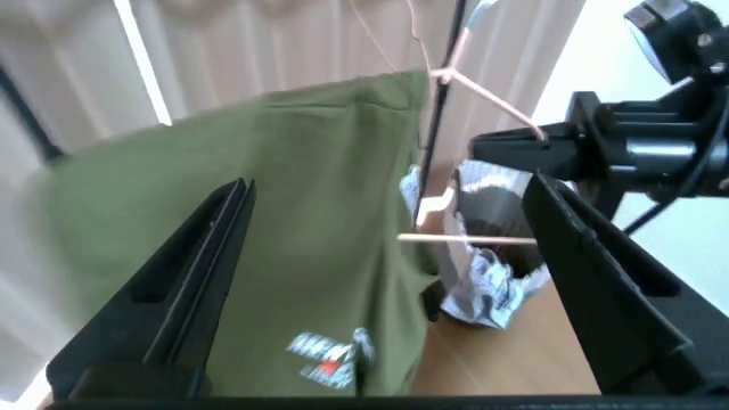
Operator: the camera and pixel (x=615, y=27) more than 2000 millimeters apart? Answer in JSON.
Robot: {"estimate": false}
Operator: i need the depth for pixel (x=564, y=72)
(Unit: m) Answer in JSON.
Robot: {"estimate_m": 1.34}
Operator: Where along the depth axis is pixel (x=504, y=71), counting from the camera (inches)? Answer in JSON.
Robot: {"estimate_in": 49}
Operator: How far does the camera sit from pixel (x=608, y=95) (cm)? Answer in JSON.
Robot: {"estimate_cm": 126}
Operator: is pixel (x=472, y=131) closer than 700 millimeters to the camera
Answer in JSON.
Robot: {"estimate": false}
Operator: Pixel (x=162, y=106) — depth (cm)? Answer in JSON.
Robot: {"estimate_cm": 69}
